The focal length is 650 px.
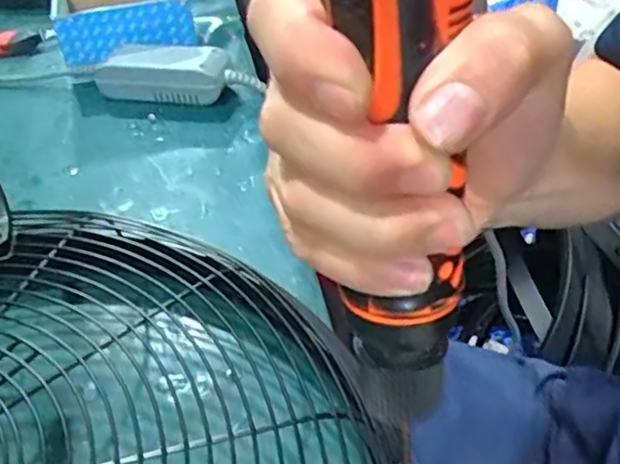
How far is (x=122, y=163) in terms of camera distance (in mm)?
537

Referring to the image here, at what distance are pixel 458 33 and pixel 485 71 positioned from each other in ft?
0.05

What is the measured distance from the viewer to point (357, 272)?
0.619ft

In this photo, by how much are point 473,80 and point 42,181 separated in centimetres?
46.1

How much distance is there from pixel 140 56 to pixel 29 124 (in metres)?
0.12

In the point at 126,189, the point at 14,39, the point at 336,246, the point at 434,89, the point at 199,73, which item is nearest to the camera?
the point at 434,89

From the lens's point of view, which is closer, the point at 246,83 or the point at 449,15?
the point at 449,15

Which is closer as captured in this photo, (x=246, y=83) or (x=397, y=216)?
(x=397, y=216)

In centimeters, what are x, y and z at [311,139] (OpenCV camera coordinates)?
(0.1, -2.4, 17.0)

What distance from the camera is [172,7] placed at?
0.62 m

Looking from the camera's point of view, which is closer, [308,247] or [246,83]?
[308,247]

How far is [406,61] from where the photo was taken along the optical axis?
164mm

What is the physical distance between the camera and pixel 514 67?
0.16 meters

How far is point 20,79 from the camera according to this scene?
0.65m

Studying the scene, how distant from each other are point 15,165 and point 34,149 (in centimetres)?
2.5

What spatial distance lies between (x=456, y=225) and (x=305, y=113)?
5.3 centimetres

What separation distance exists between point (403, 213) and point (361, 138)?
0.082 feet

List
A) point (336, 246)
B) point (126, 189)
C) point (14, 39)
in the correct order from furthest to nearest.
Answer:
point (14, 39) > point (126, 189) > point (336, 246)

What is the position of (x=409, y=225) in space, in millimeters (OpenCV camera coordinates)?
(27, -2, 176)

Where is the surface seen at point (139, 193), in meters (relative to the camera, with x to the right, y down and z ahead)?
(-0.131, -0.030, 0.496)

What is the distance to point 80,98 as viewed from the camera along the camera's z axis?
2.045ft

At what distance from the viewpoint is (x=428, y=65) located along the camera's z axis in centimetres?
16.4

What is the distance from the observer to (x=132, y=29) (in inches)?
24.55
